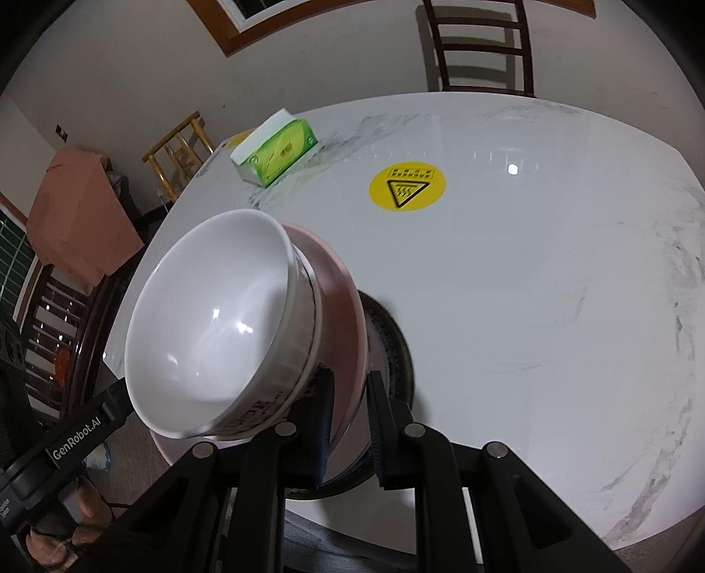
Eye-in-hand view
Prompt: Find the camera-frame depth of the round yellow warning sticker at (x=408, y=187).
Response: Somewhere near 30.9 centimetres.

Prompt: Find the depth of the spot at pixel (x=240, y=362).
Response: Somewhere near 15.5 centimetres.

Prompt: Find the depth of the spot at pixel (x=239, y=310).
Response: Somewhere near 16.3 centimetres.

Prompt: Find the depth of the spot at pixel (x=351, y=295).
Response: Somewhere near 12.3 centimetres.

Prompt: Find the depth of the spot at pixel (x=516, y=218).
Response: Somewhere near 24.2 centimetres.

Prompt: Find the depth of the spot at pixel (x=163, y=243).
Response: Somewhere near 49.5 centimetres.

